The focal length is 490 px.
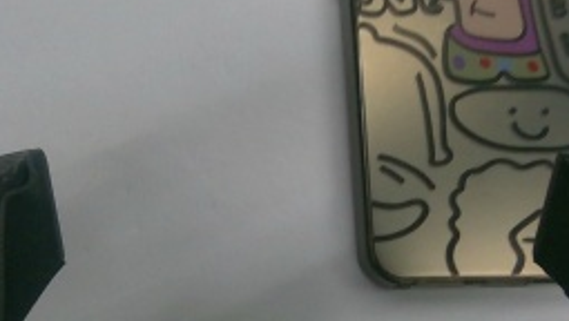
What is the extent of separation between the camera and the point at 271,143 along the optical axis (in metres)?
0.144

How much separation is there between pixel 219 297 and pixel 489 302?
77 millimetres

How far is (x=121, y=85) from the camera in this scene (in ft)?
0.471

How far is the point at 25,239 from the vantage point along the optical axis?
2.89 inches

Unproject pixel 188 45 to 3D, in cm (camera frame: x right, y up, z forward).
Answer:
(-3.0, 3.5, 15.2)

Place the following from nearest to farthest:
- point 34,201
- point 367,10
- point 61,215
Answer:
point 34,201 < point 61,215 < point 367,10

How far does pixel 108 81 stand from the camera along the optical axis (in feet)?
0.471

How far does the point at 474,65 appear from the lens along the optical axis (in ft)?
0.497

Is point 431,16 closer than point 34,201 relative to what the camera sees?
No

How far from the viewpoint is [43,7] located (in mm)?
149

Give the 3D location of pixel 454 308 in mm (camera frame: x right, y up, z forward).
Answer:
(48, -42, 134)

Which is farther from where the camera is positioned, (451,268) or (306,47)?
(306,47)

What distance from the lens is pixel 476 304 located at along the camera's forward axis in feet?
0.446

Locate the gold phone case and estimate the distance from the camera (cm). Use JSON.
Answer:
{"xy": [460, 119], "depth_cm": 14.4}

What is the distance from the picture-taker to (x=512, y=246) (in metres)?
0.133

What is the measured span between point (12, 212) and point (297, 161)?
86mm

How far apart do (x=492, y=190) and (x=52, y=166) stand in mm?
123

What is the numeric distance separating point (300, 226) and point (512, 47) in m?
0.088
